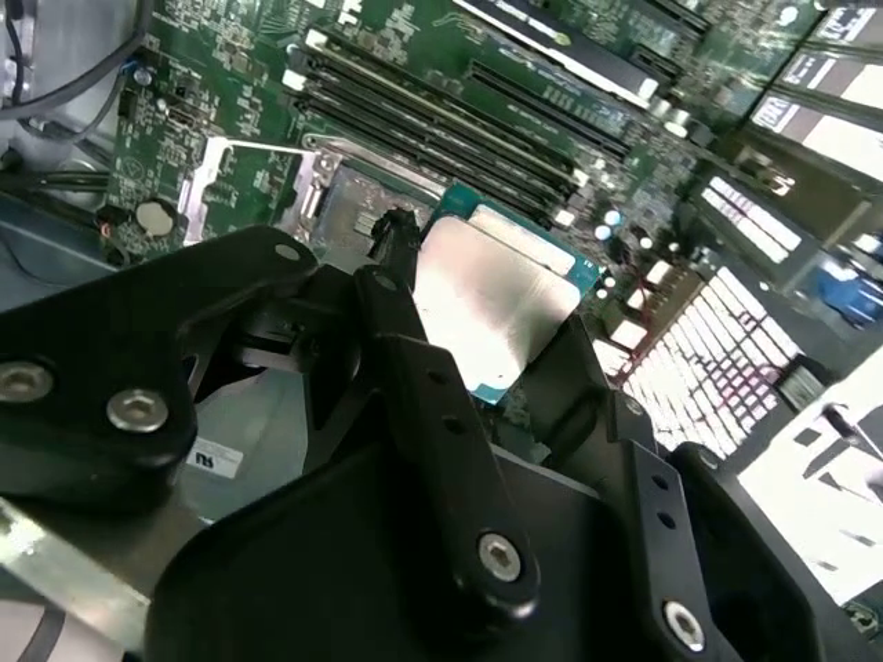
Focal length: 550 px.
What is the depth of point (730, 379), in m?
0.231
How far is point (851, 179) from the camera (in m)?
0.189
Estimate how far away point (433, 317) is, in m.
0.150
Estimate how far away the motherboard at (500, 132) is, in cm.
28.6
